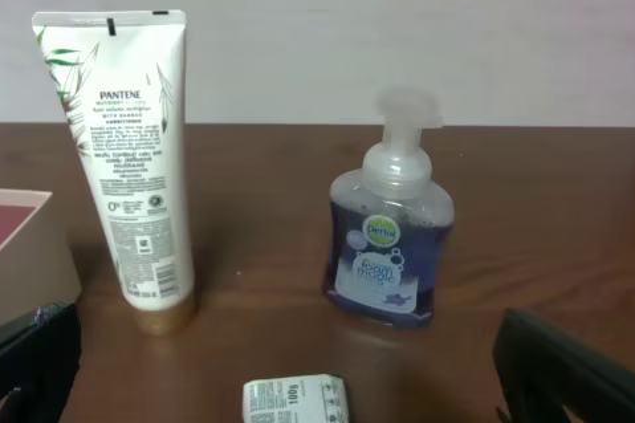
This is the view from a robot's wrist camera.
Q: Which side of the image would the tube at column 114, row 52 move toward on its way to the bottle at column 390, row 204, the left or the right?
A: right
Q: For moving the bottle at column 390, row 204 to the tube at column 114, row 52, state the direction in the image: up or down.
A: up
